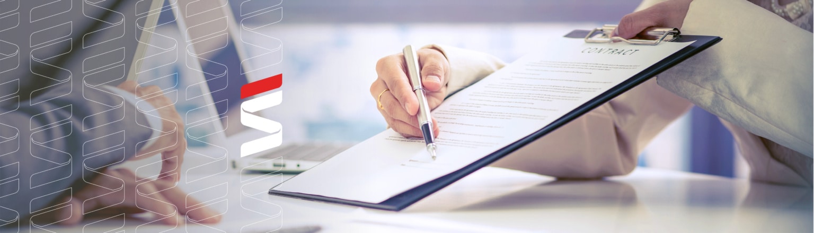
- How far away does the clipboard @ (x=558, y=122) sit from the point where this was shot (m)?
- 0.487 m
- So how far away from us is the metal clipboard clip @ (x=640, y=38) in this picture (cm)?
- 60.9 cm
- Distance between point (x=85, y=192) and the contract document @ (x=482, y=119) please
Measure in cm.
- 30.6 cm
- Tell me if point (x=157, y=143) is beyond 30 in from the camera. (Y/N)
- N
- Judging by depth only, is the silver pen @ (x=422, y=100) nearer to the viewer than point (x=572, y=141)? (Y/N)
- Y
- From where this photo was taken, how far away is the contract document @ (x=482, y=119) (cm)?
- 54.1 cm
